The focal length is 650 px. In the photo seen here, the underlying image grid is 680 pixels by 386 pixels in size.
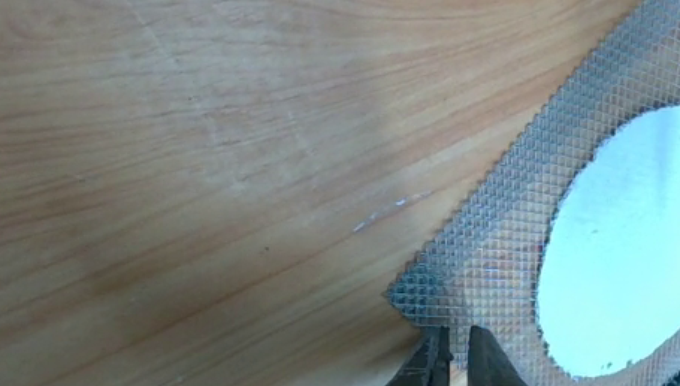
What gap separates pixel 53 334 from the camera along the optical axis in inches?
4.20

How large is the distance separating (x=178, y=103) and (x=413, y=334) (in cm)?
7.1

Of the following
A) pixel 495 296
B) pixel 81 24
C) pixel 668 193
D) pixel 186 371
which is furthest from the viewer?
pixel 668 193

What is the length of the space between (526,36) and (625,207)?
6.1cm

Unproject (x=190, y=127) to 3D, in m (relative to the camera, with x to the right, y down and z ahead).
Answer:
(-0.023, -0.010, 0.108)

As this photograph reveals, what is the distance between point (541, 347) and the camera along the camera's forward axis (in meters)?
0.17

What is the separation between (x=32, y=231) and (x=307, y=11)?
2.10 inches

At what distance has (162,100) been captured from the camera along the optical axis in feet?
0.34

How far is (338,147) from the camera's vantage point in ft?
0.40

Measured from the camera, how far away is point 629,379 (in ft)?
0.64

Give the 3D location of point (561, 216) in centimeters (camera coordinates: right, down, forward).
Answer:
(5.5, 0.5, 15.5)

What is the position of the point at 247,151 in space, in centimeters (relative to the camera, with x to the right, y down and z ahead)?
(-1.5, -0.7, 11.4)

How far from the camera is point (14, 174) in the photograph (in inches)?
3.88

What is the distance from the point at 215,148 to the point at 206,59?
0.01 metres

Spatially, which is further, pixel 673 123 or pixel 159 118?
pixel 673 123

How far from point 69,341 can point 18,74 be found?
4.1 cm

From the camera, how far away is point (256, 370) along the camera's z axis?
4.96 inches

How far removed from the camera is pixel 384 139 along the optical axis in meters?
0.13

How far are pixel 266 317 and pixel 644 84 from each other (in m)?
0.11

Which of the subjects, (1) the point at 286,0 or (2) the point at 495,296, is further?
(2) the point at 495,296

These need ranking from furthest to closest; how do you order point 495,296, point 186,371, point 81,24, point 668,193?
point 668,193
point 495,296
point 186,371
point 81,24

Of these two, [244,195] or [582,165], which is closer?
[244,195]

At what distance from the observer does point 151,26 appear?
10.2 centimetres
